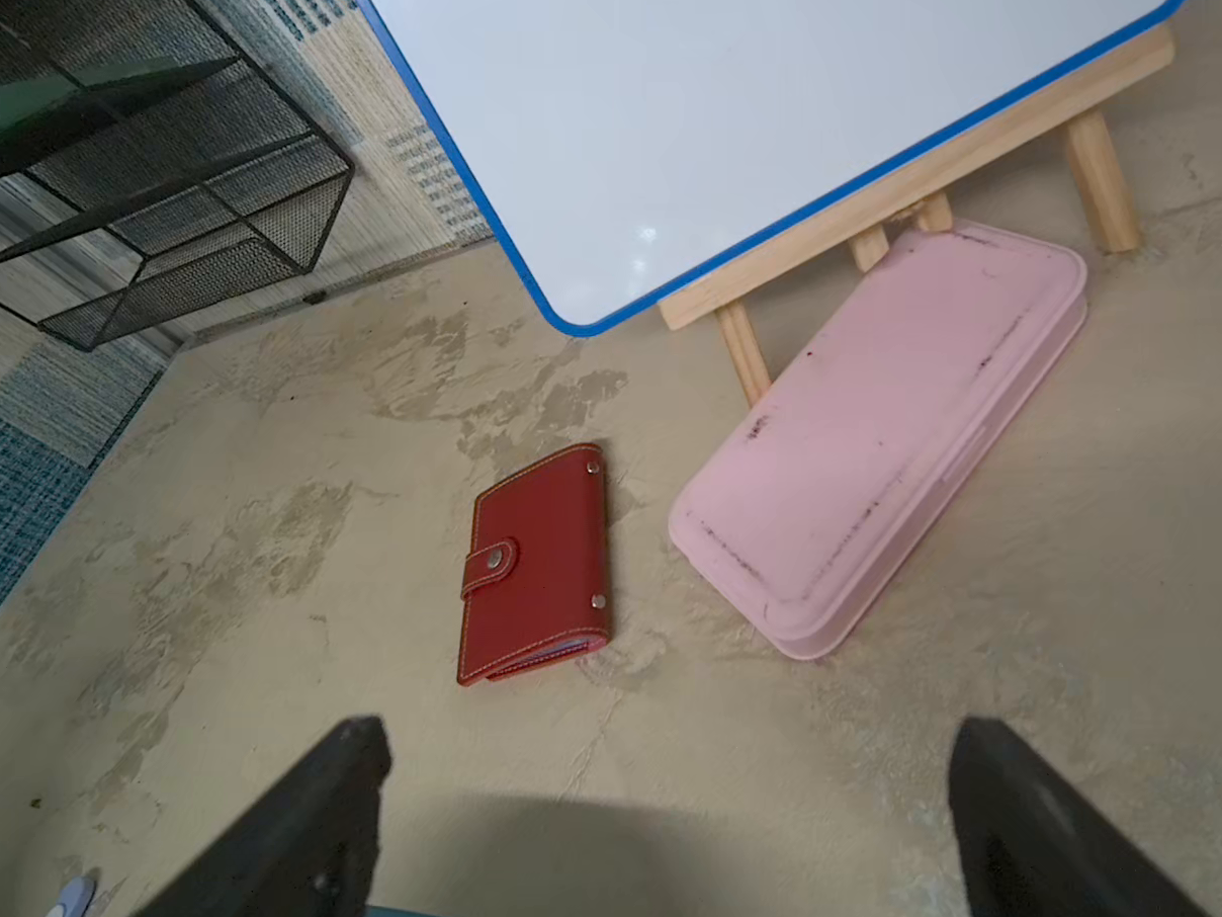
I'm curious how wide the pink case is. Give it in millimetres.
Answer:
89
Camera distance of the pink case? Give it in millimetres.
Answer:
280
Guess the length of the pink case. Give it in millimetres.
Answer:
201
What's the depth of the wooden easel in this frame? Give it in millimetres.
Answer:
272
